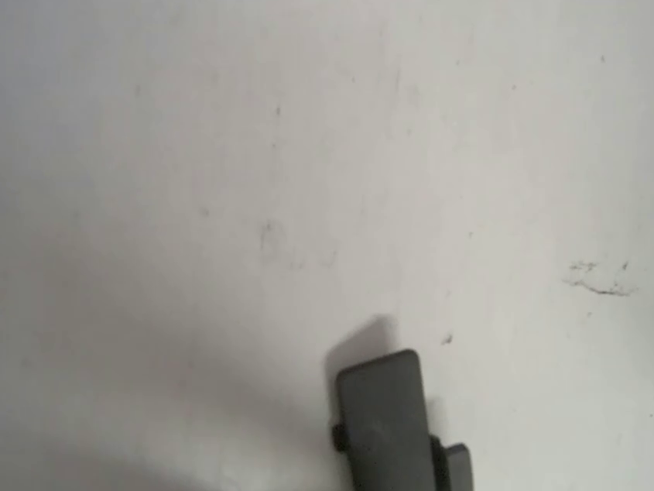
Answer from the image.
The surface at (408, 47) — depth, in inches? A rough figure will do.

Approximately 4 in

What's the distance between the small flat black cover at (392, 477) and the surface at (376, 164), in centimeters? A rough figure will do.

Approximately 6 cm

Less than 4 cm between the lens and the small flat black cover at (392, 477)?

No

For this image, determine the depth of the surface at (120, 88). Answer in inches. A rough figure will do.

Approximately 3 in

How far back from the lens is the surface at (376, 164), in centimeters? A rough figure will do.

Approximately 10 cm

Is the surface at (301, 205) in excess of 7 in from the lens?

No

